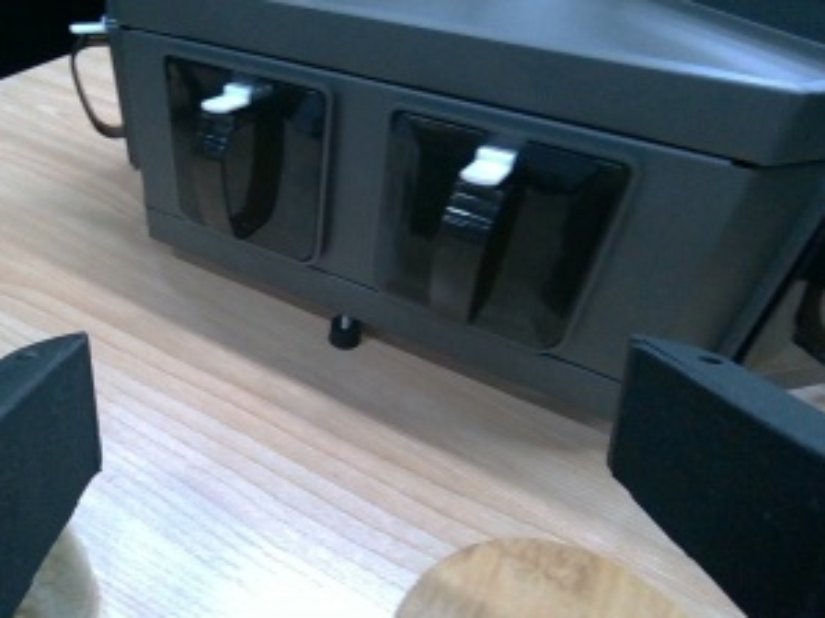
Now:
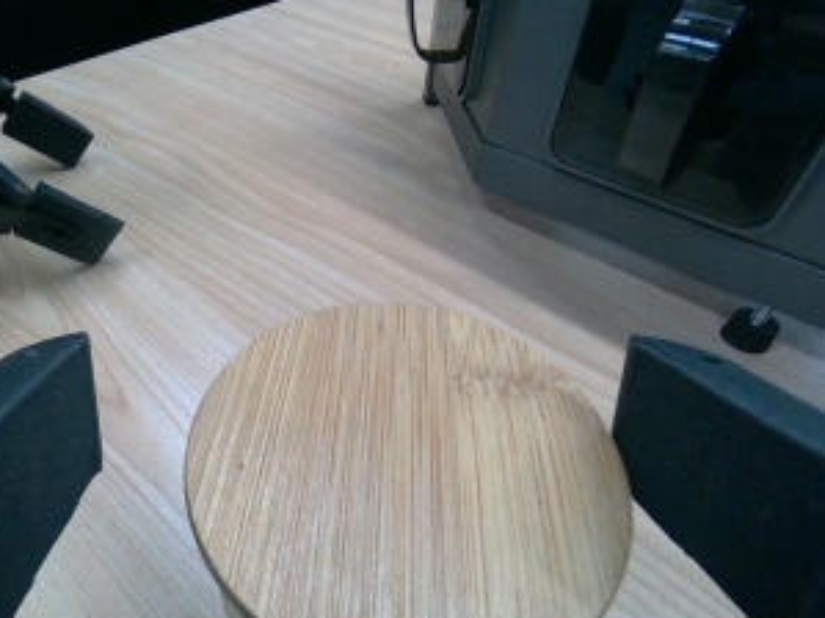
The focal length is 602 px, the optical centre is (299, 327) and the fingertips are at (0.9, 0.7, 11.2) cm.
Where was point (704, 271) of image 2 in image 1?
[301, 292]
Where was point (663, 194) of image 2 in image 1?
[250, 241]
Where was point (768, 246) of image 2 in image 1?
[325, 271]
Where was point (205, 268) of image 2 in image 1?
out of view
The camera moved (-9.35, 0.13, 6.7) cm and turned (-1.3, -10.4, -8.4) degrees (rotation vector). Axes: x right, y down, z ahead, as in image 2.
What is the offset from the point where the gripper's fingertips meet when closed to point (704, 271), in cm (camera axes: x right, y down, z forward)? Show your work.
Same point in image 1: (301, 292)
Lens distortion: small
Corrected for the turn = (301, 292) rotated by (1.3, 10.4, 8.4) degrees = (418, 286)
Shift in x = 418 − 704 = -286 px
Pixels from centre = 418 − 299 = 119 px
Depth = (focal length × move right − pixels from centre × move ahead) / shift = (602 × (-9.35) − 119 × 6.7) / (-286) = (-5628.7 − 797.3) / (-286) = -6426 / (-286) = 22.5 cm
Right of the camera ≈ 15.3 cm
Down from the camera ≈ -2.1 cm
Offset = (right, down, depth) − fingertips = (15.3, -2.1, 22.5) − (0.9, 0.7, 11.2) = (14.4, -2.8, 11.3) cm
Between the fingers? no
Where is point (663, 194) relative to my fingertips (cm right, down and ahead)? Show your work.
Same point in image 1: (250, 241)
Lens distortion: small
Corrected for the turn = (250, 241) rotated by (1.3, 10.4, 8.4) degrees = (373, 228)
Shift in x = 373 − 663 = -290 px
Pixels from centre = 373 − 299 = 74 px
Depth = (focal length × move right − pixels from centre × move ahead) / shift = (602 × (-9.35) − 74 × 6.7) / (-290) = (-5628.7 − 495.8) / (-290) = -6124.5 / (-290) = 21.1 cm
Right of the camera = (x − centre x) × depth / focal length = (663 − 299) × 21.1 / 602 = 12.8 cm
Down from the camera = (y − centre y) × depth / focal length = (194 − 327) × 21.1 / 602 = -4.7 cm
Offset = (right, down, depth) − fingertips = (12.8, -4.7, 21.1) − (0.9, 0.7, 11.2) = (11.9, -5.4, 9.9) cm
Between the fingers? no
